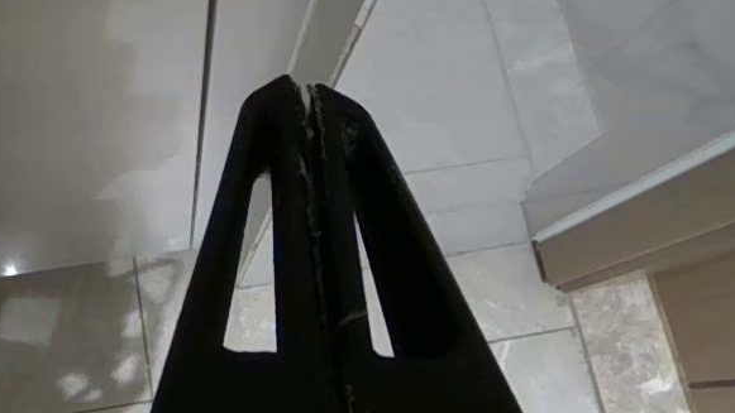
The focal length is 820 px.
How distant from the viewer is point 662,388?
105.2 cm

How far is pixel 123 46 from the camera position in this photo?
391 millimetres

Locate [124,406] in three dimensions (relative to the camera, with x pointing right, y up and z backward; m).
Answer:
(-0.282, -0.233, -0.936)

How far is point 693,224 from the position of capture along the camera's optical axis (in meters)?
0.814

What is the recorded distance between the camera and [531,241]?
1048 millimetres

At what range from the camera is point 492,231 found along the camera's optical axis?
3.097ft

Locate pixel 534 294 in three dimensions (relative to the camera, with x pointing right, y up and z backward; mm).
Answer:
(197, -105, -1043)

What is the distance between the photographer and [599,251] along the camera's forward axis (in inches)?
37.41

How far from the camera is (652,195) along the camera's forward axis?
84.9 cm

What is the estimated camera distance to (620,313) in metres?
1.053

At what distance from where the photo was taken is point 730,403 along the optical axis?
990mm

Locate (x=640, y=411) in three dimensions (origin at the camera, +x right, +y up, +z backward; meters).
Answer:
(0.315, -0.238, -1.043)
